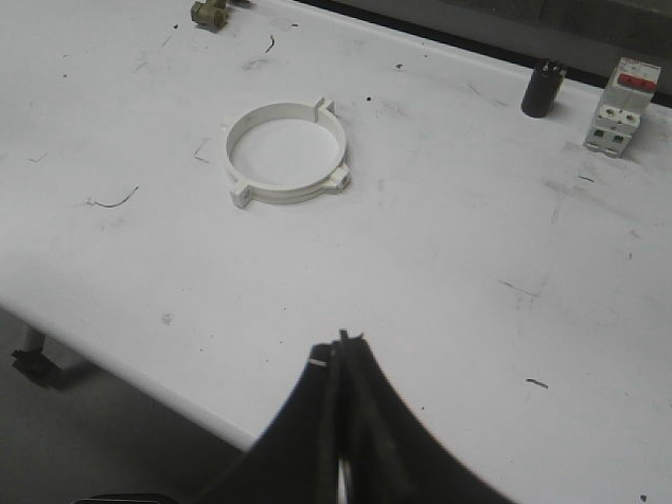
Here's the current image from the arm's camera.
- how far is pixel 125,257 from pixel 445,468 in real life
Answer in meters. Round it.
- 0.44 meters or so.
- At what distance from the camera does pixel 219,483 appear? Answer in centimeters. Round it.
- 7 centimeters from the camera.
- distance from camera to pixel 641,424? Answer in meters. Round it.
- 0.37 meters, roughly.
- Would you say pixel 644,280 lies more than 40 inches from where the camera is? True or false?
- False.
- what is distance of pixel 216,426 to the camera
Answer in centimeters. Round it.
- I'd say 38 centimeters.
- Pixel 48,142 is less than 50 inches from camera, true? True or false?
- True.
